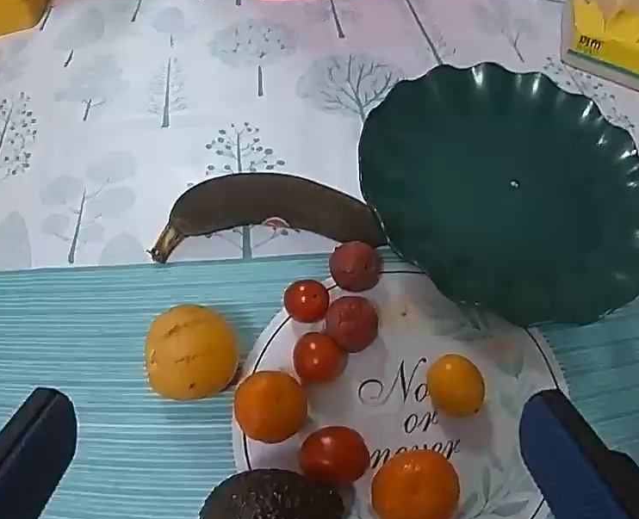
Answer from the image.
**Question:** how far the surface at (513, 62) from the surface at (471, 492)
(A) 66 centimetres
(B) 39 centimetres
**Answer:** (B) 39 centimetres

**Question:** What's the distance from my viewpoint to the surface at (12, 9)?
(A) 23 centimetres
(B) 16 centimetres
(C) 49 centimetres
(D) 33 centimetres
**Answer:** (C) 49 centimetres

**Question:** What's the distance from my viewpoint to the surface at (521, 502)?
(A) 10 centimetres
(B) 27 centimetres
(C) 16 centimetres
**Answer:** (B) 27 centimetres

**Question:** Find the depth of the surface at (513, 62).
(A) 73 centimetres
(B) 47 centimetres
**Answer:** (B) 47 centimetres

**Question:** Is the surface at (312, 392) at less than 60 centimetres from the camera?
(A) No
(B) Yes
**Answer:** (B) Yes

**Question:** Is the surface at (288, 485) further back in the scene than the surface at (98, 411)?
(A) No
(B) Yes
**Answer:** (A) No

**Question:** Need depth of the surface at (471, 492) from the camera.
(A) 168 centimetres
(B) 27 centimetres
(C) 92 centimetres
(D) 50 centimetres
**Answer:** (B) 27 centimetres

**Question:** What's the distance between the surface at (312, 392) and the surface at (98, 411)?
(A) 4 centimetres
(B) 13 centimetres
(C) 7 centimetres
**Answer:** (B) 13 centimetres

